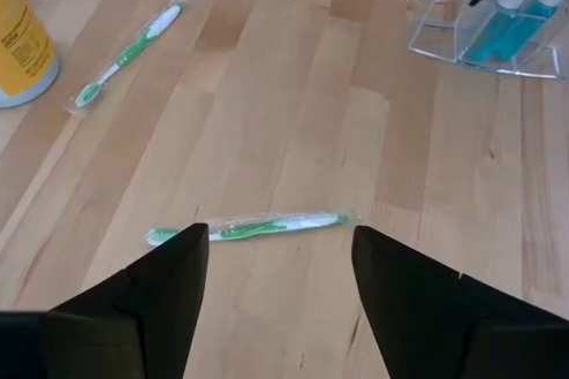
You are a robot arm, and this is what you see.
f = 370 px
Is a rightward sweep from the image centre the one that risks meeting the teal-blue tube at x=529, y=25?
yes
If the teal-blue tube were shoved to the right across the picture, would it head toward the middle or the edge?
the edge
